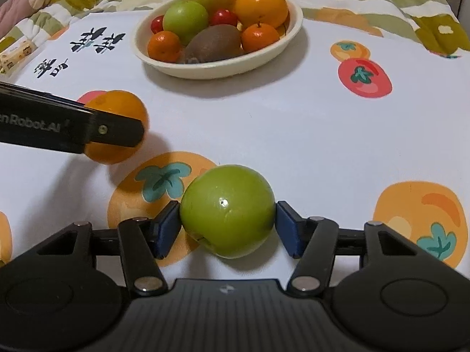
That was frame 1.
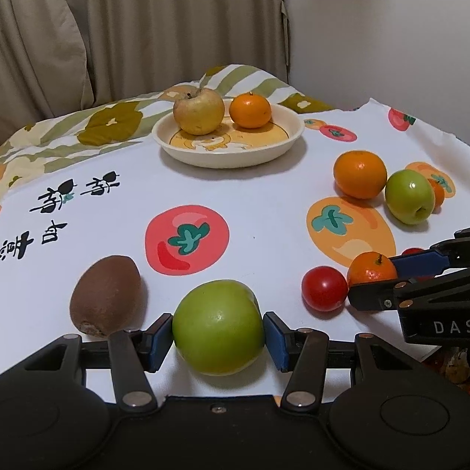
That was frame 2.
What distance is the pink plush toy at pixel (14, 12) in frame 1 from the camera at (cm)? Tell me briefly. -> Close to 80.3 centimeters.
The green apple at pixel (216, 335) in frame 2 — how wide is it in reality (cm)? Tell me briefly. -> Best guess: 4.5 centimeters.
